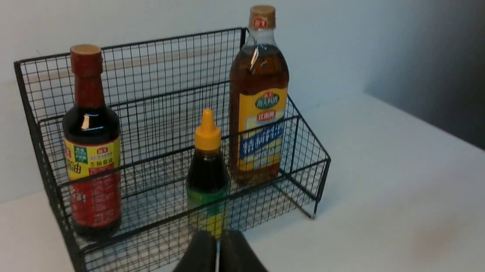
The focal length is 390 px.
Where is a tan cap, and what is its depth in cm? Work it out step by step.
Pixel: (260, 20)
Opposite edges: (250, 17), (274, 17)
Apparent size = 274 - 250 = 24 px
True size ≈ 3.1 cm
Depth = focal length × true size / apparent size = 390 × 3.1 / 24 = 50.4 cm
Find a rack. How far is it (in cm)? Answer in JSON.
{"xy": [165, 74], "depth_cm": 65.6}
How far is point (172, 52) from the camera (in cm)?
64.4
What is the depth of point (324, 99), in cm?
95.2
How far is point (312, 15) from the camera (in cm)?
79.0
